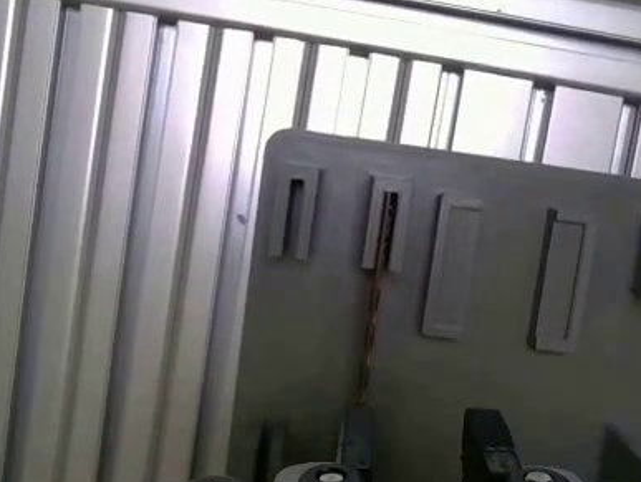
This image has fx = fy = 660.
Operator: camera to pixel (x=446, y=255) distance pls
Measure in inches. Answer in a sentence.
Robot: Looking through the camera, pixel (x=446, y=255) is about 10.4 inches away.
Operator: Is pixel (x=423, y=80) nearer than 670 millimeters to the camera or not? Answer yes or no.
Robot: yes
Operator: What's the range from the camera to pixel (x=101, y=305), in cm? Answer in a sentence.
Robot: Seen from the camera, pixel (x=101, y=305) lies at a depth of 28.2 centimeters.
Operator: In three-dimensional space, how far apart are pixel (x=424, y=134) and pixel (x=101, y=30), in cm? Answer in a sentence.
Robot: The actual distance between pixel (x=424, y=134) and pixel (x=101, y=30) is close to 13.9 centimeters.
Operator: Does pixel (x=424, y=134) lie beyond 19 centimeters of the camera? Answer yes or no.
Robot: yes
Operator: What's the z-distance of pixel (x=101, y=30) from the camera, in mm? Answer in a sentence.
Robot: The distance from the camera to pixel (x=101, y=30) is 270 millimeters.
